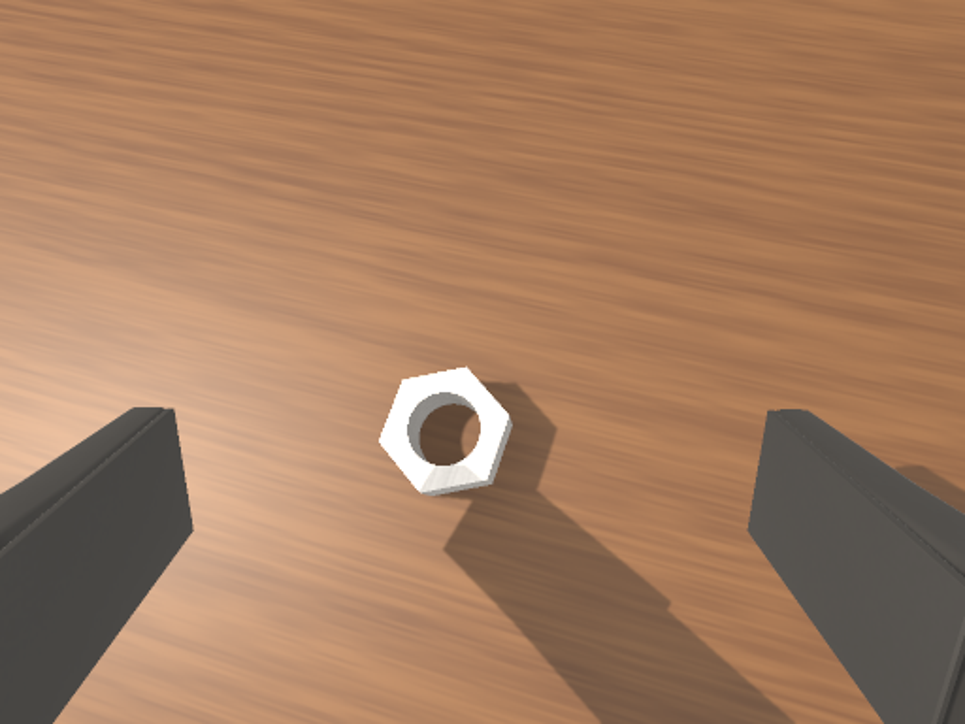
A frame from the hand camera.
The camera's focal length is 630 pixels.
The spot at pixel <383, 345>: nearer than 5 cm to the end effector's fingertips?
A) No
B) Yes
A
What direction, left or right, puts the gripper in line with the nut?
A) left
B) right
A
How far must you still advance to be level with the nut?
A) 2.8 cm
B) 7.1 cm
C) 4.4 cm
C
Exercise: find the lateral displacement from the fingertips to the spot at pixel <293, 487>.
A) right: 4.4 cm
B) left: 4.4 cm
B
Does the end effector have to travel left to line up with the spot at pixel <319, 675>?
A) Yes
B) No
A
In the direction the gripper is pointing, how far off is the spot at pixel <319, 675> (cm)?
2.3 cm
